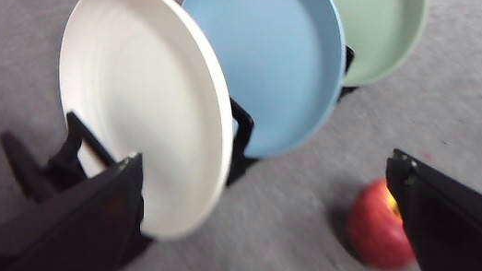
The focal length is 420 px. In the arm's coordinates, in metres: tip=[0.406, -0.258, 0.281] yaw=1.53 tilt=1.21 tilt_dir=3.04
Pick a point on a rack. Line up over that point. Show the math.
Rack: pixel (29, 163)
Spot straight below the gripper: below the picture
Offset right in the picture ≈ -0.159 m
Offset up in the picture ≈ 0.122 m
Picture right, in the arm's axes = (cos(yaw), sin(yaw)) = (cos(1.53), sin(1.53)) = (0.041, 0.999)
Picture up, in the arm's axes = (-sin(yaw), cos(yaw)) = (-0.999, 0.041)
Move = offset right × picture right + offset up × picture up = -0.159 × (0.041, 0.999) + 0.122 × (-0.999, 0.041) = (-0.128, -0.154) m
Target = tip + move = (0.406, -0.258) + (-0.128, -0.154) = (0.278, -0.412) m
Distance to move = √((-0.128)² + (-0.154)²) = 0.200 m
Already lined up (within 0.02 m)? 0.200 ≥ 0.02, so no
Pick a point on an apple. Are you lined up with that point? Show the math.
Apple: pixel (378, 228)
Spot straight below the gripper: below the picture
Offset right in the picture ≈ 0.125 m
Offset up in the picture ≈ 0.101 m
Picture right, in the arm's axes = (cos(yaw), sin(yaw)) = (cos(1.53), sin(1.53)) = (0.041, 0.999)
Picture up, in the arm's axes = (-sin(yaw), cos(yaw)) = (-0.999, 0.041)
Move = offset right × picture right + offset up × picture up = 0.125 × (0.041, 0.999) + 0.101 × (-0.999, 0.041) = (-0.096, 0.129) m
Target = tip + move = (0.406, -0.258) + (-0.096, 0.129) = (0.310, -0.129) m
Distance to move = √((-0.096)² + 0.129²) = 0.161 m
Lined up (within 0.02 m)? 0.161 ≥ 0.02, so no
